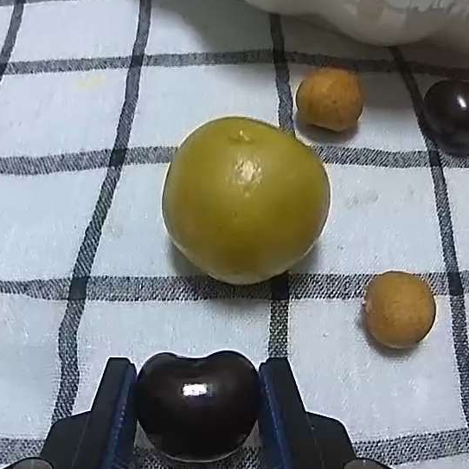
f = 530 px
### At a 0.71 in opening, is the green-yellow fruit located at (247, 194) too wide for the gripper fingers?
yep

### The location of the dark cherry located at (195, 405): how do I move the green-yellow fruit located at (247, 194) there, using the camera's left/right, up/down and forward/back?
left 0.5 in, then down 1.9 in, then back 0.9 in

